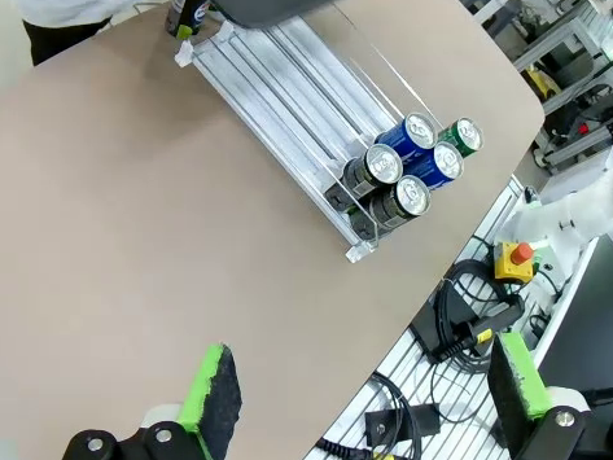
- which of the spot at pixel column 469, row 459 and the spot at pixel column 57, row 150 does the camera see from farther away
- the spot at pixel column 469, row 459
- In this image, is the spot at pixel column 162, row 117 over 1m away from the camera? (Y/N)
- N
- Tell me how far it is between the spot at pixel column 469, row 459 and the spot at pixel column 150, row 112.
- 0.824m
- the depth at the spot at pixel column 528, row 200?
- 1.084m
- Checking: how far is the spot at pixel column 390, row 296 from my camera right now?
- 0.655m
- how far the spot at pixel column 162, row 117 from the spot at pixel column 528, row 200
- 0.900m
